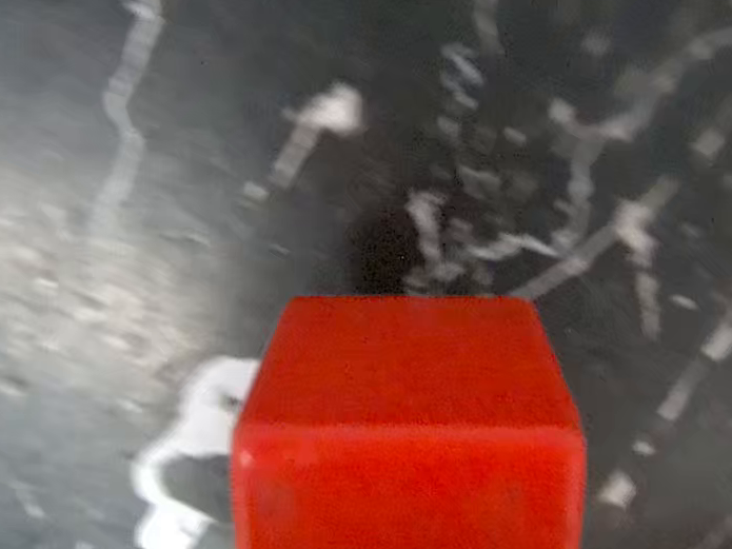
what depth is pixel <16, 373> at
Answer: 10.3 centimeters
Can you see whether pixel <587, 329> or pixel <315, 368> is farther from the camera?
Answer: Pixel <587, 329>
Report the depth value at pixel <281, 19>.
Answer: 8.8 centimeters
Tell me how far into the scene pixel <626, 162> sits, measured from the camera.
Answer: 9.3 centimeters
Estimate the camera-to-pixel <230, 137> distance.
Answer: 9.2 centimeters
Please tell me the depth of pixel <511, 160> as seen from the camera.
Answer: 9.3 centimeters
